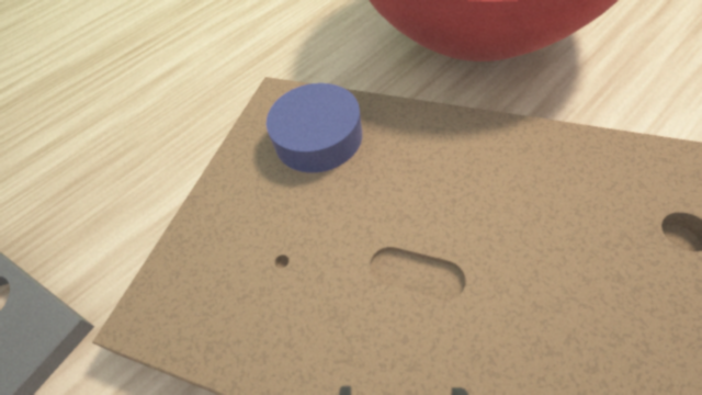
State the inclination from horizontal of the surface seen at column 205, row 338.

0 degrees

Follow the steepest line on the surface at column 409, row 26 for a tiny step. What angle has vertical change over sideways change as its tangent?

62 degrees

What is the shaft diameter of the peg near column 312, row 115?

1.6 in

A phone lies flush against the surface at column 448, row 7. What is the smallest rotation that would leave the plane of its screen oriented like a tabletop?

83 degrees

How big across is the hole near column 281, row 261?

0.2 in

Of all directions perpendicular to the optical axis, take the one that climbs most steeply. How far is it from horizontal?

35 degrees

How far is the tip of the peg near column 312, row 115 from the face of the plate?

0.6 in

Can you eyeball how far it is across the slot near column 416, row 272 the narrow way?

0.6 in

